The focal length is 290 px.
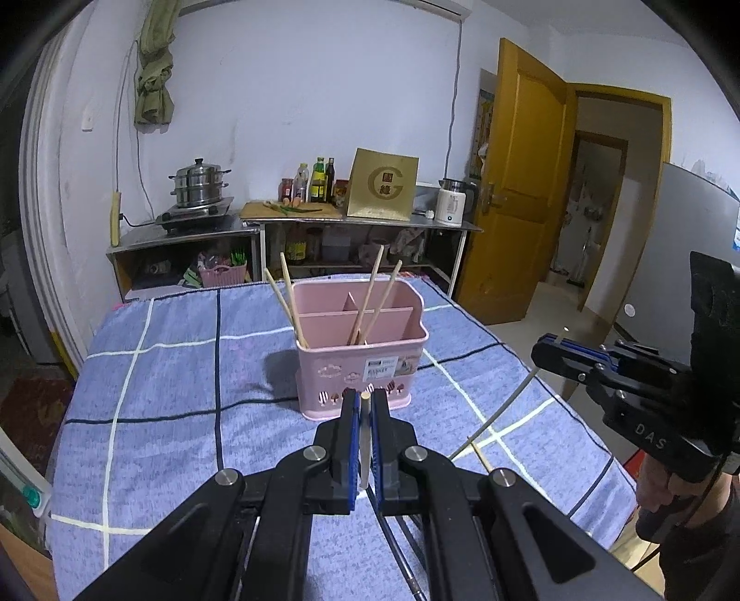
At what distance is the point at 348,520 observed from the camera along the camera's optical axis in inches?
9.05

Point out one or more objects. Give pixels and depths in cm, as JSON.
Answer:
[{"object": "pink divided utensil holder", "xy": [365, 365], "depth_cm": 30.9}]

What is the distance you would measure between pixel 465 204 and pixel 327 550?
1466 millimetres

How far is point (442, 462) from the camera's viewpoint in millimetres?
74

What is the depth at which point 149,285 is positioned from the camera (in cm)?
106.2

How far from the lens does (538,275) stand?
74.97 inches

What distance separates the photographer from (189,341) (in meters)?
0.41

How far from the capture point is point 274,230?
137.0 cm

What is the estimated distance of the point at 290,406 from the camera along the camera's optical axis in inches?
13.56

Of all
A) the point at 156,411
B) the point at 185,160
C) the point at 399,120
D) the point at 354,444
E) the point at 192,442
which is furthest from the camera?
the point at 399,120

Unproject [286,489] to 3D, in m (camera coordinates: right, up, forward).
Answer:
(-0.021, -0.043, 0.063)

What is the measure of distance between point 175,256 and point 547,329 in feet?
8.64

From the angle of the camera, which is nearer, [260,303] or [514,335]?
[260,303]

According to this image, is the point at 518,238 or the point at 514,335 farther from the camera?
the point at 514,335

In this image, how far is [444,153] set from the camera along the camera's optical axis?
5.051 ft

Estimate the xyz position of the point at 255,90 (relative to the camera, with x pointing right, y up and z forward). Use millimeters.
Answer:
(-595, 1244, 1045)

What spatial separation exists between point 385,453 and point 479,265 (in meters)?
1.71

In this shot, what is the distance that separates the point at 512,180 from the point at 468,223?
1.491 feet
